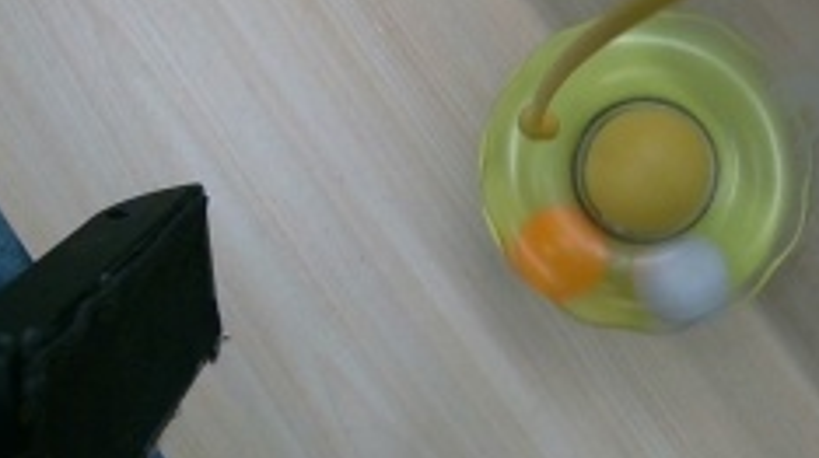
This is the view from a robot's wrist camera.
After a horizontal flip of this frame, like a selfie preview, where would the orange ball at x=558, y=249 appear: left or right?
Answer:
left
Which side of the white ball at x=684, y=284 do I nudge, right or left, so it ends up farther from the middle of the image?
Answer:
left
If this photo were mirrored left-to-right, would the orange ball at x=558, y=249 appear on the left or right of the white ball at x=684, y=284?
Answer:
right
